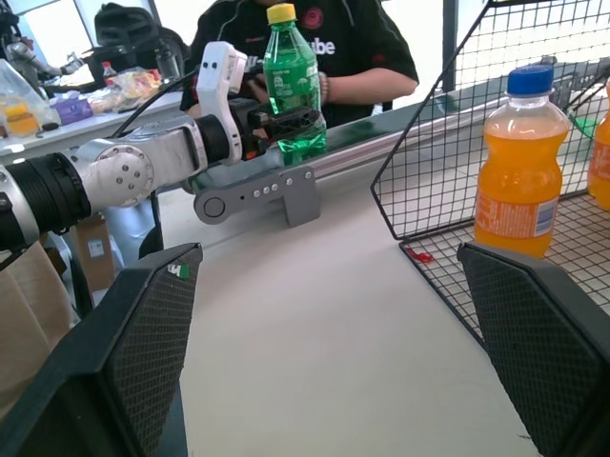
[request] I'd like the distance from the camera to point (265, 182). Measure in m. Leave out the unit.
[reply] 0.414
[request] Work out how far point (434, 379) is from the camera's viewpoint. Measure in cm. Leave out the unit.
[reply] 24.8
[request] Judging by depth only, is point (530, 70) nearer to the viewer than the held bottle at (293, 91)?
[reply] yes
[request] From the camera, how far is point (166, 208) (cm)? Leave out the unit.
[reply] 57.2
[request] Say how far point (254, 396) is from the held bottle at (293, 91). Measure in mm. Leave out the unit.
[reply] 329
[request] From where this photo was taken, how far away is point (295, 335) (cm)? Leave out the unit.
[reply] 30.4
